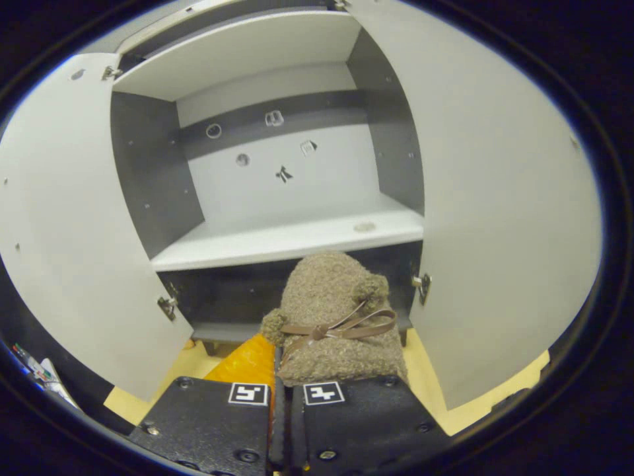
**Question:** Which is further off, the shoe cabinet located at <284, 235> or the point at <364, 137>? Format: JSON
**Answer:** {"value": "point at <364, 137>"}

**Question:** The shoe cabinet located at <284, 235> to the point at <342, 174>, how far? [mm] Format: JSON
**Answer:** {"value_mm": 265}

**Question:** what depth is the point at <342, 174> at
[mm] Format: JSON
**Answer:** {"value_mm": 520}

**Question:** How far apart are the point at <364, 137> and the point at <283, 287> in real space, point to point? [mm] Format: JSON
**Answer:** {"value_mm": 485}

**Question:** how far between the point at <136, 151> and the point at <253, 366>
[mm] Format: JSON
**Answer:** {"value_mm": 467}

**Question:** I'd like the distance from the camera to the point at <283, 287>. [mm] Format: JSON
**Answer:** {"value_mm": 520}

**Question:** I want to know how far the point at <253, 366> is from the camera. [mm] Format: JSON
**Answer:** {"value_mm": 91}

